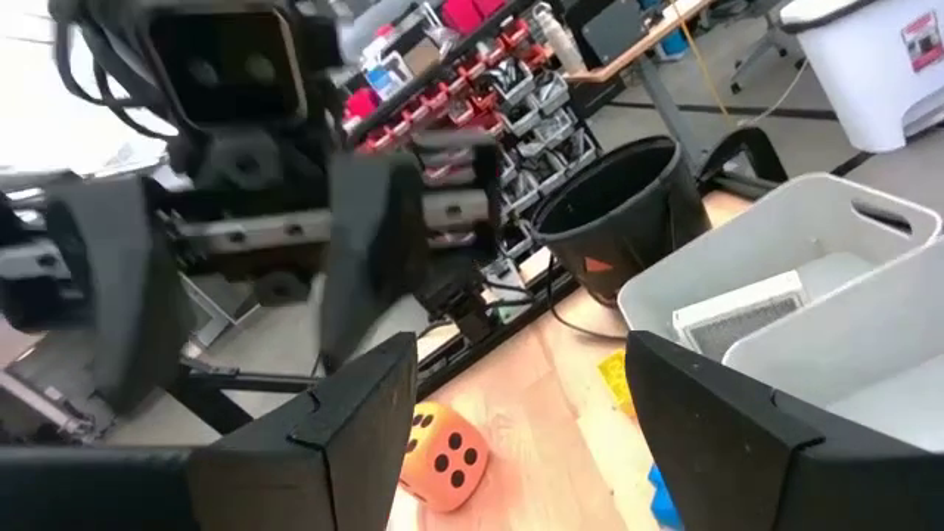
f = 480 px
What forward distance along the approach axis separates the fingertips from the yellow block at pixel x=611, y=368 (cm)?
29.8 cm
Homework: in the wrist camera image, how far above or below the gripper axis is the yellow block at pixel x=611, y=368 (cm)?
19.4 cm down
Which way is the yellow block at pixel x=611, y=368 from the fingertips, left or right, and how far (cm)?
12.1 cm right
